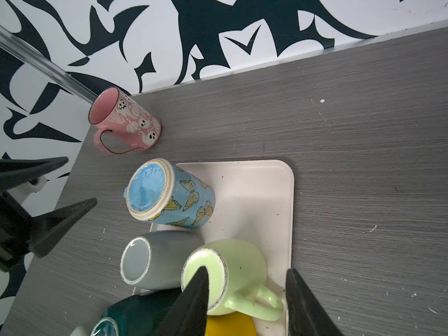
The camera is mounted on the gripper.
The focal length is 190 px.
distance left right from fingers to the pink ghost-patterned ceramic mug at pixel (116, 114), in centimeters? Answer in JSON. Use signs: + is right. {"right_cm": -27}
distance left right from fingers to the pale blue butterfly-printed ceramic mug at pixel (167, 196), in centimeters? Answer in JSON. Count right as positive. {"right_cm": -11}
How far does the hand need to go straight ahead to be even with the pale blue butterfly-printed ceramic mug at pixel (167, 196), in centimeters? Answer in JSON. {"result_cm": 14}
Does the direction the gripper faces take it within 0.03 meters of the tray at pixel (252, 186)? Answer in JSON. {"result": false}
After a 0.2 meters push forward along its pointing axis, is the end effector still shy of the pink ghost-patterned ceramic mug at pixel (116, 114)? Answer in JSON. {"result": true}
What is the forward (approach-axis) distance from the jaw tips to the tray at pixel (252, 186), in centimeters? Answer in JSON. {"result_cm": 22}
